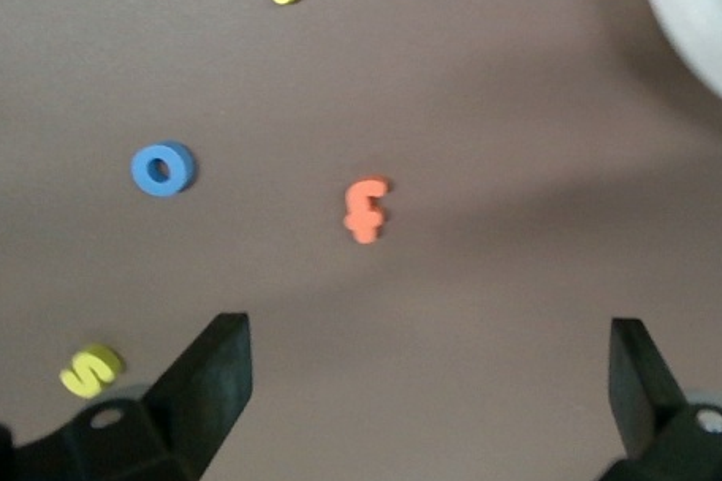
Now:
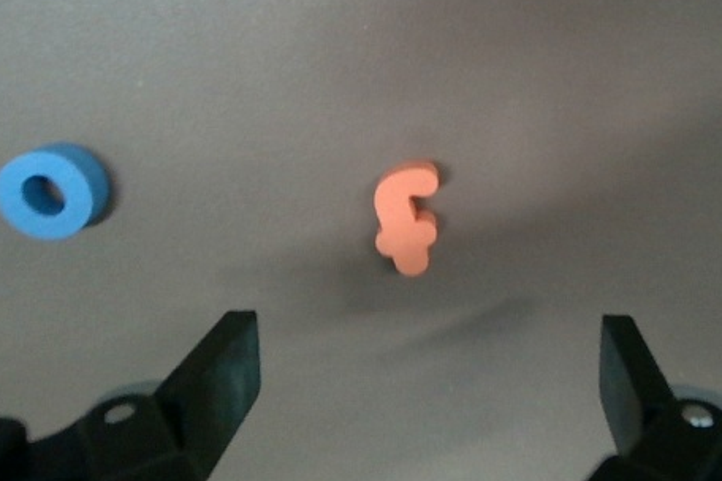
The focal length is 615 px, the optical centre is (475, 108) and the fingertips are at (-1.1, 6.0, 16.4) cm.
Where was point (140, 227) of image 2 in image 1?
[208, 195]
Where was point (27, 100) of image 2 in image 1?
[157, 114]
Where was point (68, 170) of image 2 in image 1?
[175, 157]
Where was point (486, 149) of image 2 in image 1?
[417, 174]
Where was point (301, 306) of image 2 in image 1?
[294, 253]
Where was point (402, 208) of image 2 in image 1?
[362, 202]
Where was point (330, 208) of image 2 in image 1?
[320, 197]
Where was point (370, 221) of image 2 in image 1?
[342, 207]
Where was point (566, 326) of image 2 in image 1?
[455, 290]
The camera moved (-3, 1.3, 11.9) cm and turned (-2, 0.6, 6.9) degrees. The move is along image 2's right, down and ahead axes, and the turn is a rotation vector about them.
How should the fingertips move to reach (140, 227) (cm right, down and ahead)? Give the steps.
In image 1: (208, 195)
Lens distortion: small
With the camera's turn undone = (208, 195) rotated by (2, -0.6, -6.9) degrees = (213, 205)
Parallax in x = 213 − 140 = 73 px
Pixels from centre = 213 − 475 = -262 px
Depth = (focal length × move right − pixels from centre × move ahead) / parallax = (615 × (-3) − (-262) × 11.9) / 73 = (-1845 − (-3117.8)) / 73 = 1272.8 / 73 = 17.4 cm
Right of the camera ≈ -9.6 cm
Down from the camera ≈ 3.4 cm
From the fingertips = (right, down, depth) − fingertips = (-9.6, 3.4, 17.4) − (-1.1, 6.0, 16.4) = (-8.5, -2.6, 1.0) cm
Would the fingertips close on that exact spot? no
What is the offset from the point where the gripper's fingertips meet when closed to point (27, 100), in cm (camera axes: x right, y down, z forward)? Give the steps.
In image 1: (157, 114)
Lens distortion: small
With the camera's turn undone = (157, 114) rotated by (2, -0.6, -6.9) degrees = (151, 131)
Parallax in x = 151 − 27 = 124 px
Pixels from centre = 151 − 475 = -324 px
Depth = (focal length × move right − pixels from centre × move ahead) / parallax = (615 × (-3) − (-324) × 11.9) / 124 = (-1845 − (-3855.6)) / 124 = 2010.6 / 124 = 16.2 cm
Right of the camera = (x − centre x) × depth / focal length = (27 − 475) × 16.2 / 615 = -11.8 cm
Down from the camera = (y − centre y) × depth / focal length = (100 − 108) × 16.2 / 615 = -0.2 cm
From the fingertips = (right, down, depth) − fingertips = (-11.8, -0.2, 16.2) − (-1.1, 6.0, 16.4) = (-10.7, -6.2, -0.2) cm
Would the fingertips close on that exact spot? no
